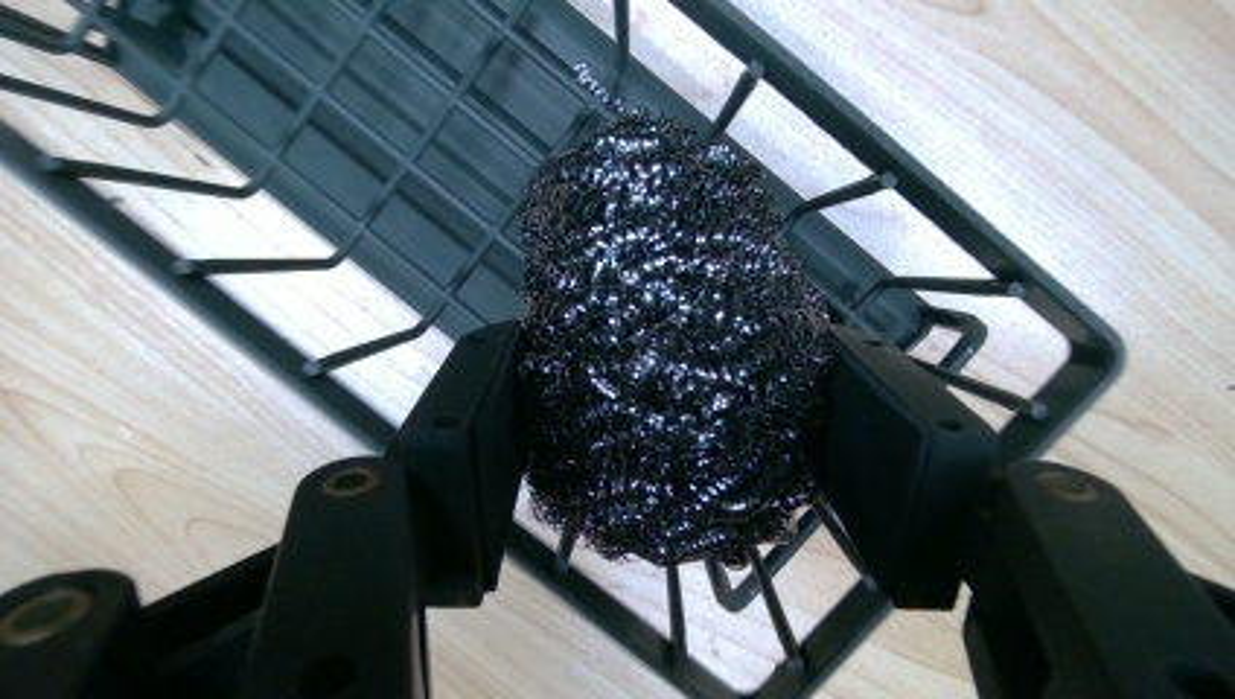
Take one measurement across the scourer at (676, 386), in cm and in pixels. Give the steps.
True size ~ 5.4 cm
Opposite edges: (673, 560), (682, 124)
Size in pixels = sqrt((682 - 673)**2 + (560 - 124)**2) = 436 px
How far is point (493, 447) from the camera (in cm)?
7.7
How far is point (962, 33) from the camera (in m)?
0.189
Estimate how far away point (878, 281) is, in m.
0.167
